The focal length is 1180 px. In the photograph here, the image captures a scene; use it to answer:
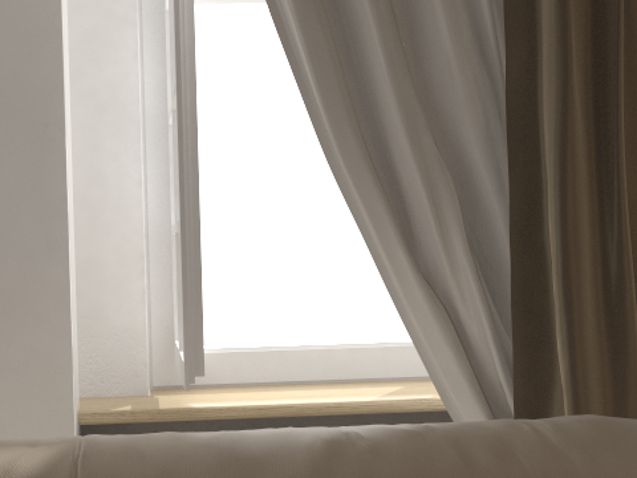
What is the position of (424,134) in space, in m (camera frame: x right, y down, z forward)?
(0.19, -0.19, 2.18)

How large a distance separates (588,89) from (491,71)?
178 millimetres

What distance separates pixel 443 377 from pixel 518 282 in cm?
23

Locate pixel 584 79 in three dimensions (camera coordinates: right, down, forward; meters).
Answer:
(0.47, -0.29, 2.16)

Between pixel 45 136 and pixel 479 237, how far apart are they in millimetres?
917

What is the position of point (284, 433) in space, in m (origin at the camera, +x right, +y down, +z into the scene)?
(-0.05, 0.27, 1.62)

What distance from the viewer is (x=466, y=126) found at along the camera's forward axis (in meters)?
2.20

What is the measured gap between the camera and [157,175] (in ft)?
9.65

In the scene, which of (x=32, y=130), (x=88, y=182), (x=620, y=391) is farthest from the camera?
(x=88, y=182)

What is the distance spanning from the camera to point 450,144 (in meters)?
2.24

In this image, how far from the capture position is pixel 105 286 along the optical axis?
9.22ft

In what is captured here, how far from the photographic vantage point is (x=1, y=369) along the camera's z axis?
95.2 inches

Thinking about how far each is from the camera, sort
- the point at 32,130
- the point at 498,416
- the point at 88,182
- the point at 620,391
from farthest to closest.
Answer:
1. the point at 88,182
2. the point at 32,130
3. the point at 498,416
4. the point at 620,391

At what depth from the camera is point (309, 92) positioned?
218 cm

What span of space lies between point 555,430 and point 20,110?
1.35m

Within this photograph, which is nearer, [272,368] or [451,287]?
[451,287]

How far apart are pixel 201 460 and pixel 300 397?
1.22 m

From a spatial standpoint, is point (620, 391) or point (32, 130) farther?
point (32, 130)

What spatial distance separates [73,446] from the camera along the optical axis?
1534 mm

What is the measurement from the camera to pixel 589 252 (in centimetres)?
212

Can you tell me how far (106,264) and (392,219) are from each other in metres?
0.91

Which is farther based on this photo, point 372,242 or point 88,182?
point 88,182

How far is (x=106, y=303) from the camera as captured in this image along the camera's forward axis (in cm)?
281
